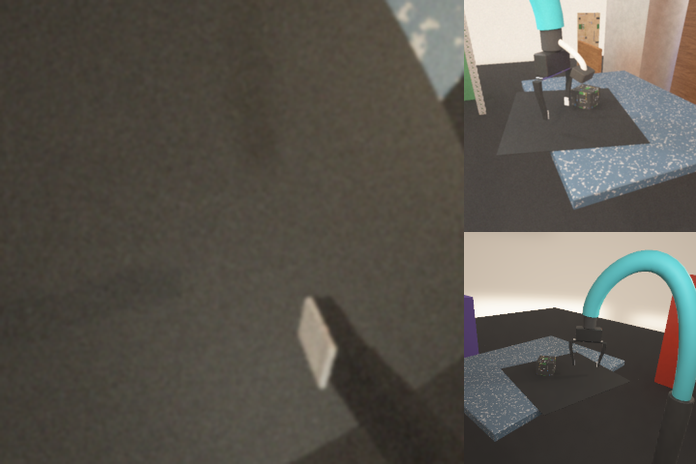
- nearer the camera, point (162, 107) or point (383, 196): point (162, 107)
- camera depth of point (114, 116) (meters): 0.15
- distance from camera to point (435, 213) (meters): 0.18
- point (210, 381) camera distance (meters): 0.20
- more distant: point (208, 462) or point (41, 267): point (208, 462)
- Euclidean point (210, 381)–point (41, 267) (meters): 0.09
